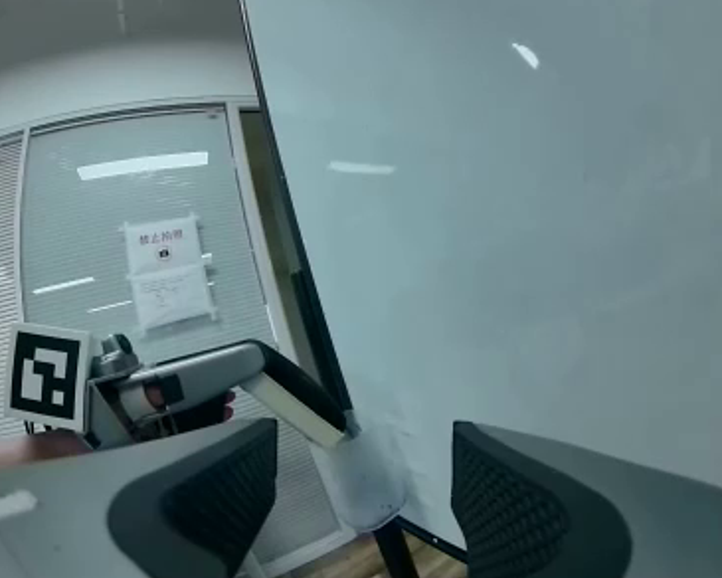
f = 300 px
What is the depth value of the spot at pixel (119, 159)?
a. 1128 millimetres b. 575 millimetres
a
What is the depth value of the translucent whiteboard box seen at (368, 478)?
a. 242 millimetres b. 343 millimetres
a
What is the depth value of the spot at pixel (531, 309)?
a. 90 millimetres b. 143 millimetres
b
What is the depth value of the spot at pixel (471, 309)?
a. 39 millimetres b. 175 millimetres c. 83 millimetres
b
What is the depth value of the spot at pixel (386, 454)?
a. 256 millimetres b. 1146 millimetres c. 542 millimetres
a
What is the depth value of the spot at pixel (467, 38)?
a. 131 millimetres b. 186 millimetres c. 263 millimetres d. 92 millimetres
a
